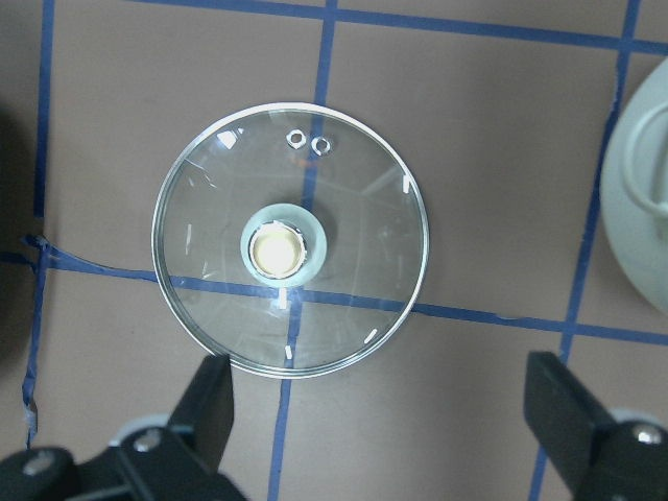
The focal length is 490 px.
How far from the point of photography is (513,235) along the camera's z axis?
0.414 metres

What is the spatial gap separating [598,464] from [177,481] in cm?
7.1

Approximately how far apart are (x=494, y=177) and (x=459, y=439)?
23.6cm

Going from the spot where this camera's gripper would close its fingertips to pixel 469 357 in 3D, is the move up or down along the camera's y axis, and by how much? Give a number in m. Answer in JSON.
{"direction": "down", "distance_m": 0.057}

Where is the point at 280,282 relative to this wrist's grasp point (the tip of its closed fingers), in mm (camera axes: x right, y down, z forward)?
(-60, -13, 220)

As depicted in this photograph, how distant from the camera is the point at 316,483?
45.5 centimetres

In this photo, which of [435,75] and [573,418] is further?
[435,75]

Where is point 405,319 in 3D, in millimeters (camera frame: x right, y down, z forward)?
(55, 63, 429)

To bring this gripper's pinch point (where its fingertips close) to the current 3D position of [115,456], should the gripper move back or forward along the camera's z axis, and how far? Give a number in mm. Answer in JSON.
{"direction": "back", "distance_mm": 64}

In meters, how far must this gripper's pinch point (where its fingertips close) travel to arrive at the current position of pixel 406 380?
0.292

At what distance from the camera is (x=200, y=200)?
0.422m

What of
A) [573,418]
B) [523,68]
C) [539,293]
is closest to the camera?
[573,418]

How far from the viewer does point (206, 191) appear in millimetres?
421

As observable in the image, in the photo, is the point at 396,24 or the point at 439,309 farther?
the point at 439,309

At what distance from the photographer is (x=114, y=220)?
428 millimetres

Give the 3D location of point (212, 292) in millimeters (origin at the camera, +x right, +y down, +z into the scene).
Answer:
(-115, 39, 433)

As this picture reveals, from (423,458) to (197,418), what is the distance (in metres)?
0.385

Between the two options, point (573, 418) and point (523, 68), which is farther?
point (523, 68)

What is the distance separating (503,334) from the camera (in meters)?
0.426

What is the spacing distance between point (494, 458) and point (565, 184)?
25.2 centimetres

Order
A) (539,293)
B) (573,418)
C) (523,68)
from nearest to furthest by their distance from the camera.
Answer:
(573,418)
(523,68)
(539,293)

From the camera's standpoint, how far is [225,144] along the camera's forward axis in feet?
1.360

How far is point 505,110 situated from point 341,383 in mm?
274

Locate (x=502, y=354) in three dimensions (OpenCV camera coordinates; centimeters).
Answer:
(14.1, 9.3, 42.9)

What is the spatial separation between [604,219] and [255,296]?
0.292 meters

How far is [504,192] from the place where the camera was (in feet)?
1.342

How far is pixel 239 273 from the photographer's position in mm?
430
